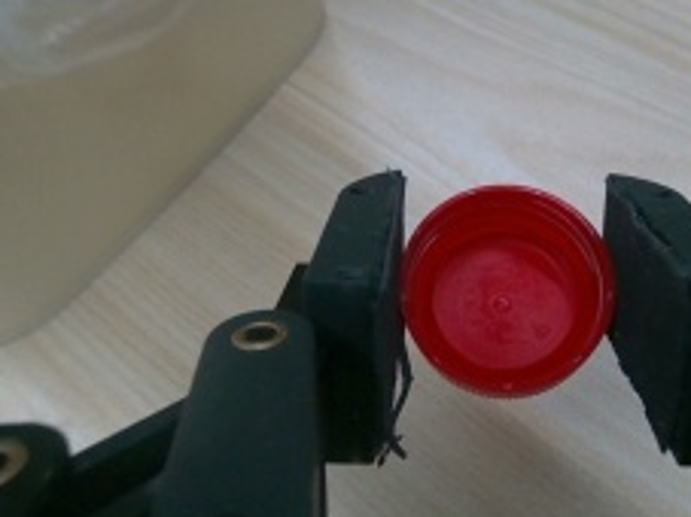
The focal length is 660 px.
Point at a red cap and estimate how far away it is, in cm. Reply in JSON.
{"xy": [506, 272], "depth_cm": 9.4}
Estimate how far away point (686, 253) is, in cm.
7.8
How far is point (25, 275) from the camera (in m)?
0.141
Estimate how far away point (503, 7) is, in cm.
20.3
